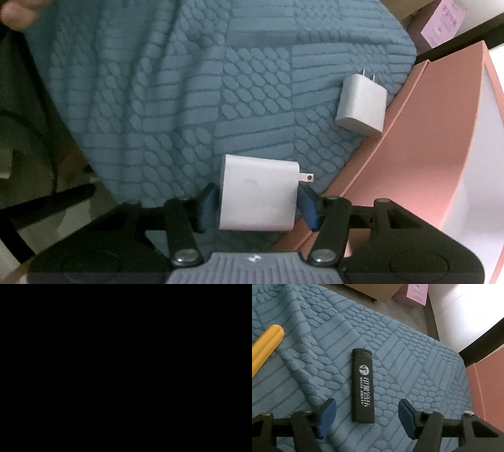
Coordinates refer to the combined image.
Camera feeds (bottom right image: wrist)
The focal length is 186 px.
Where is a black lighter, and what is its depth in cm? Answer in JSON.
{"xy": [362, 385], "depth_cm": 20.0}
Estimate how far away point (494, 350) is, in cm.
30.6
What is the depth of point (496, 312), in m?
0.693
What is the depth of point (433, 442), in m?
0.069
